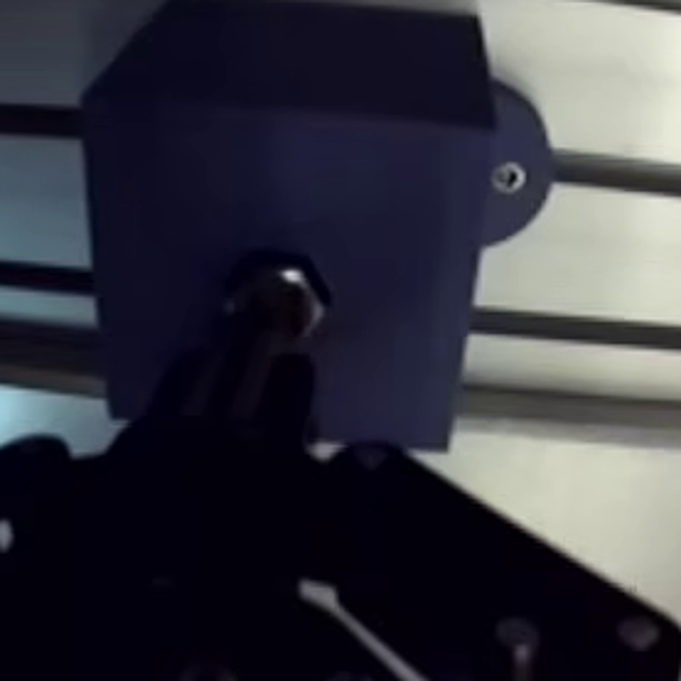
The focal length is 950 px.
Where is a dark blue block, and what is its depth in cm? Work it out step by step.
Position in the image: (286, 114)
Edges: (93, 199), (480, 235)
Size in the image = sqrt((480 - 93)^2 + (235 - 199)^2) = 389 px
Actual size: about 7.2 cm
Depth = focal length * actual size / size in the image = 950 * 7.2 / 389 = 17.6 cm
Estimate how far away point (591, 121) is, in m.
0.23
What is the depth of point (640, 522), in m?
0.29
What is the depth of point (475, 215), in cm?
17.0
